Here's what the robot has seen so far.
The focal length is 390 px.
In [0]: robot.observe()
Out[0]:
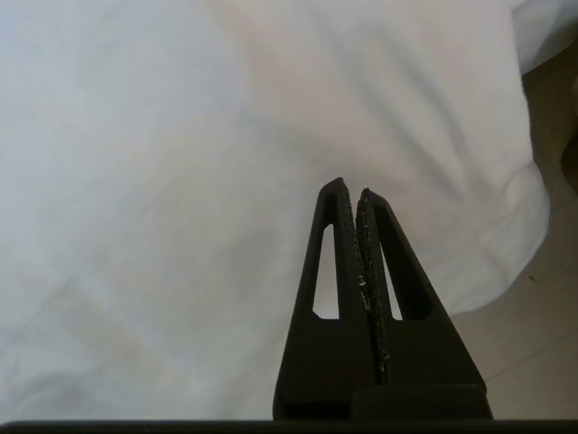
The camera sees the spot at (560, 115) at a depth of 624 millimetres.
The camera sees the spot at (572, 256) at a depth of 656 millimetres.
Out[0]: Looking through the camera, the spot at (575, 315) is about 669 millimetres away.
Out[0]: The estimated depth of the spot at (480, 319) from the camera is 719 millimetres.
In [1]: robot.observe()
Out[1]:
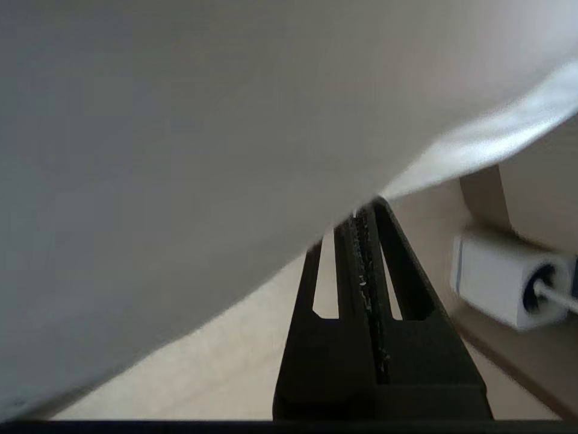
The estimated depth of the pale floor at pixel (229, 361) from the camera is 572 millimetres.
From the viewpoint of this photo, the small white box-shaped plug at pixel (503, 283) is 525 millimetres away.
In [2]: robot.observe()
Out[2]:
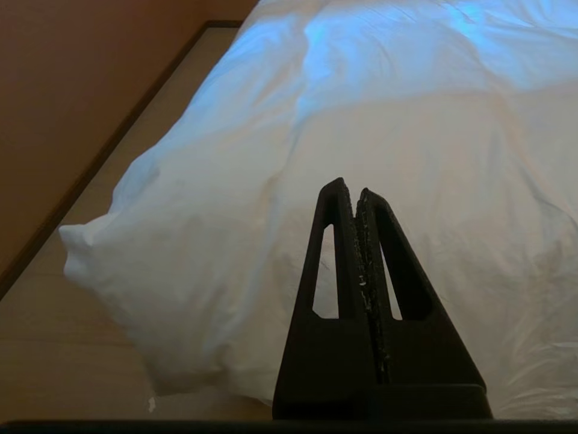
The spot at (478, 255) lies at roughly 434 millimetres from the camera.
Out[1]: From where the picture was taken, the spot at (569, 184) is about 384 millimetres away.
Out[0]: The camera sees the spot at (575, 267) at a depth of 657 millimetres.
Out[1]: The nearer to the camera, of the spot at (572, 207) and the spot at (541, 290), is the spot at (572, 207).
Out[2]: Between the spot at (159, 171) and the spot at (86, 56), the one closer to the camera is the spot at (159, 171).
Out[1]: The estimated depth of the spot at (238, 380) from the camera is 584 millimetres.
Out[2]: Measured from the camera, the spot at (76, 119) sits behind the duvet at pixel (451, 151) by 918 millimetres.
